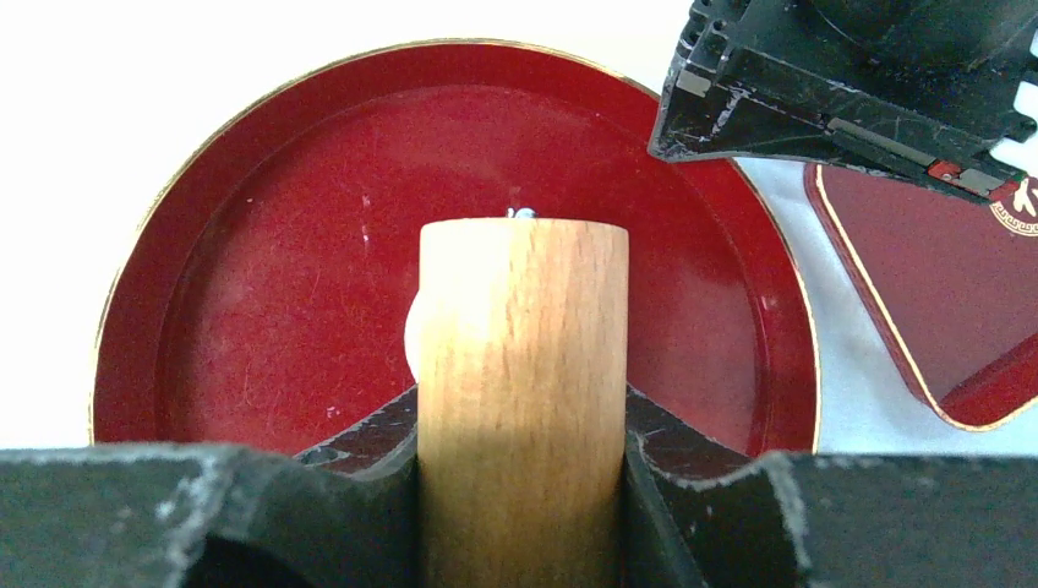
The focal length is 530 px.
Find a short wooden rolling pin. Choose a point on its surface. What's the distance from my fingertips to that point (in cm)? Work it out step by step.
Where the fingertips would meet: pixel (521, 357), depth ≈ 14.9 cm
Short wooden rolling pin: pixel (524, 276), depth ≈ 7.5 cm
Forward = object depth - fingertip depth = 7.5 - 14.9 = -7.4 cm
Right of the fingertips ≈ 0.1 cm
Down from the fingertips ≈ -2.0 cm
Total distance = √(forward² + right² + down²) = √((-7.4)² + 0.1² + (-2.0)²) = 7.7 cm
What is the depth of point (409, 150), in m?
0.234
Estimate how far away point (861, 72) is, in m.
0.133
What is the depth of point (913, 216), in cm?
26.4
